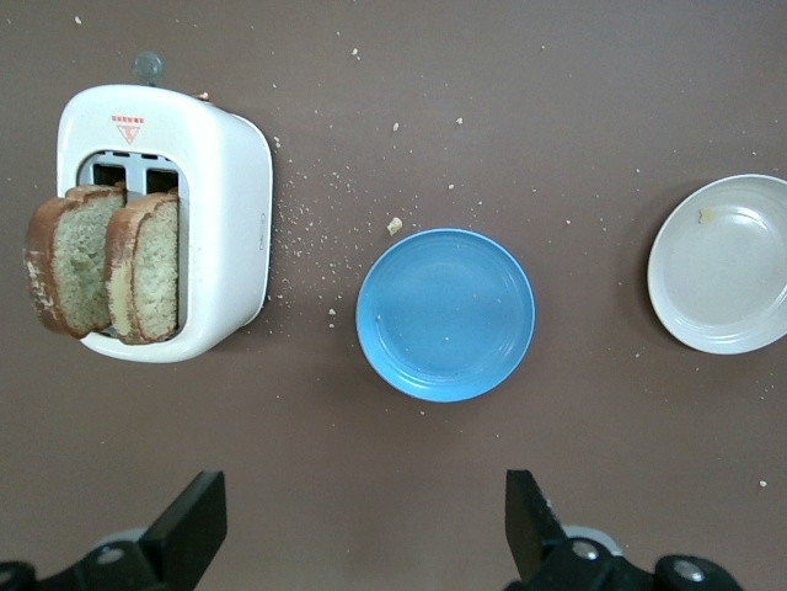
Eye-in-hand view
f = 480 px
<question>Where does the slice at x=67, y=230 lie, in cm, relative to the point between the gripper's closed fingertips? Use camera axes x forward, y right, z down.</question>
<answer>15.6, -21.4, -11.0</answer>
